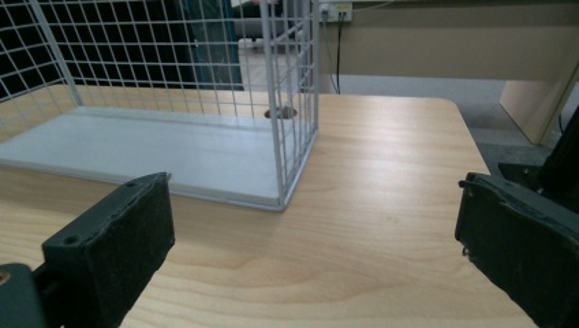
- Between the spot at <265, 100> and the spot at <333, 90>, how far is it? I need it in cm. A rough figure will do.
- 136 centimetres
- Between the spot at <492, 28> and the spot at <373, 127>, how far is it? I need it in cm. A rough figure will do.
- 133 centimetres
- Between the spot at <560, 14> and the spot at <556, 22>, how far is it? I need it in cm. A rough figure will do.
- 3 centimetres
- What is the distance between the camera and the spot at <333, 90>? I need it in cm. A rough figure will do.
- 177 centimetres
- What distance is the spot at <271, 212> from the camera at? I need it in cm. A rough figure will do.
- 27 centimetres
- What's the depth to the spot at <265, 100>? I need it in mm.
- 488 millimetres
